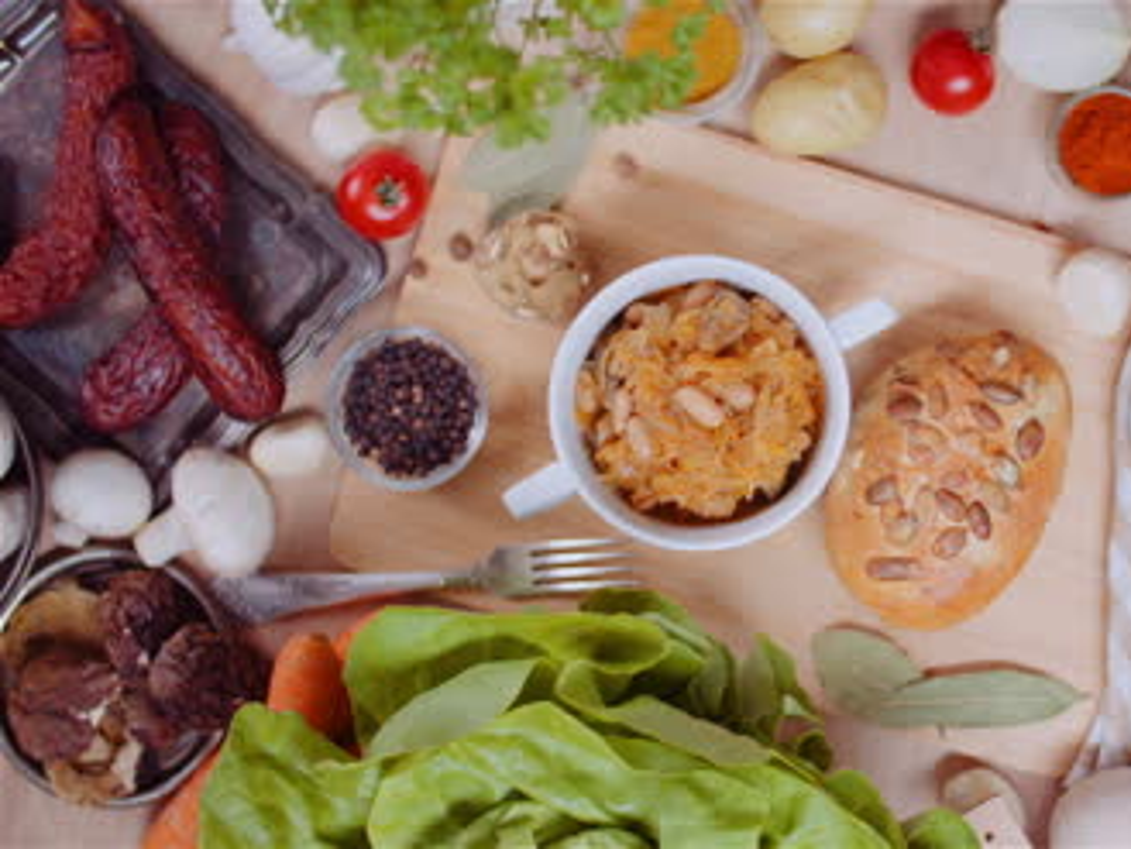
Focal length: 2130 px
[request] How wide must the gripper open to fit around the white ceramic bowl at column 575, row 441? Tell me briefly.
[reply] That'd be about 12.9 cm.
[request] I need to know which is larger in reality, the metal fork or the smoked sausage at column 152, row 338. Tell me briefly.
[reply] The metal fork is larger.
[request] Jaw opening for the potato at column 823, row 108? Tell me briefly.
[reply] Best guess: 4.2 cm.
[request] How wide should I open the fingers to get around the bread roll? Tell me briefly.
[reply] Around 9.3 cm, I'd say.
[request] The potato at column 823, row 108 or the white ceramic bowl at column 575, row 441 bigger? Tell me briefly.
[reply] The white ceramic bowl is the bigger object.
